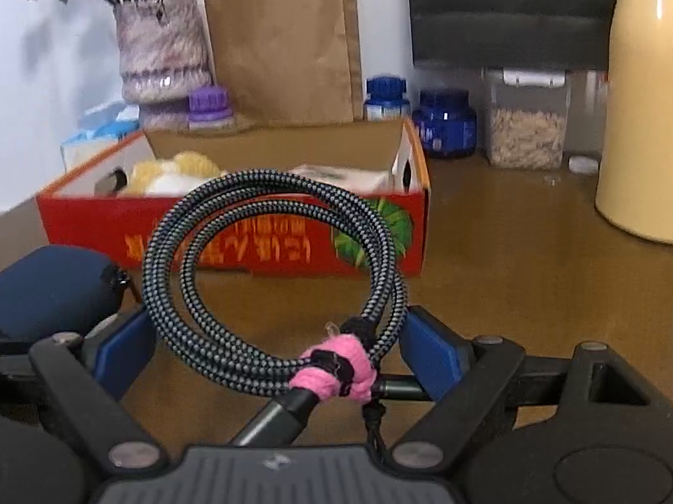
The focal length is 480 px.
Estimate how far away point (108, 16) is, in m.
0.756
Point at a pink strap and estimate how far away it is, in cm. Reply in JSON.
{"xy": [314, 379], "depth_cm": 10.8}
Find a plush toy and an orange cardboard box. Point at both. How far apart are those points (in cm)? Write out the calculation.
Plush toy: at (155, 178), depth ≈ 46.2 cm
Orange cardboard box: at (80, 213), depth ≈ 38.0 cm
Offset in the image plane ≈ 5.6 cm
Depth offset = 46.2 - 38.0 = 8.2 cm
Distance = sqrt(offset in the image plane^2 + depth offset^2) = sqrt(5.6^2 + 8.2^2) = 9.9 cm
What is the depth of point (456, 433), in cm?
6.1
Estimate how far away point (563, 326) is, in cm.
26.8
